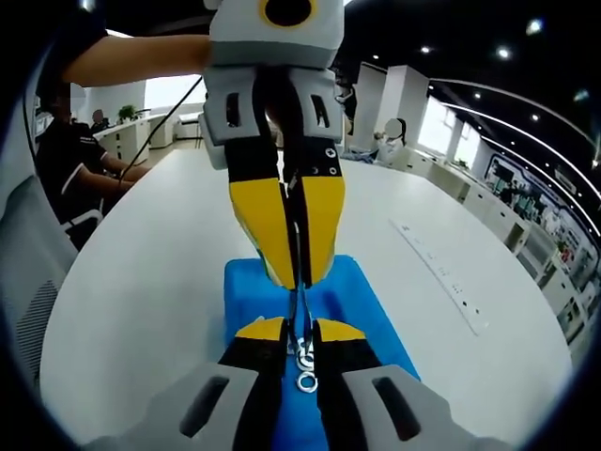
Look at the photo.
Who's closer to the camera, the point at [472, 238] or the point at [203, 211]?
the point at [203, 211]
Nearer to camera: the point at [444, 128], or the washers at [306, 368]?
the washers at [306, 368]
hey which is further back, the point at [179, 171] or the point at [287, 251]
the point at [179, 171]
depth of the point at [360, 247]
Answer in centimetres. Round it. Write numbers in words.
thirty centimetres
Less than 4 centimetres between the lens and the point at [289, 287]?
no
